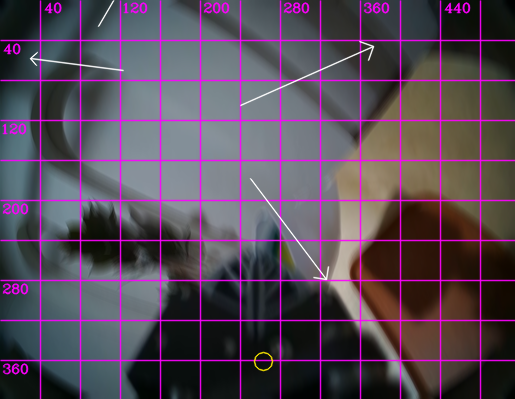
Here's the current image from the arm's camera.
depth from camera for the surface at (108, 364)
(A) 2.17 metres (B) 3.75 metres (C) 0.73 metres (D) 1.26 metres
A
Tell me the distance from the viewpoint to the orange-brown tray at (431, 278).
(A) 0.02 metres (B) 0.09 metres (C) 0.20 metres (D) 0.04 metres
C
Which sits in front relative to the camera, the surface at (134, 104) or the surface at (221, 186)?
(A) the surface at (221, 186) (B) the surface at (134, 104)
B
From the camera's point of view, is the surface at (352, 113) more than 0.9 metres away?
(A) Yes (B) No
A
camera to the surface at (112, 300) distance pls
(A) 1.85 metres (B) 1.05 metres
A
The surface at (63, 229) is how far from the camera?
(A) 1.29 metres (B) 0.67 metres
A
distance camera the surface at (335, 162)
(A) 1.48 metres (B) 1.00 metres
A
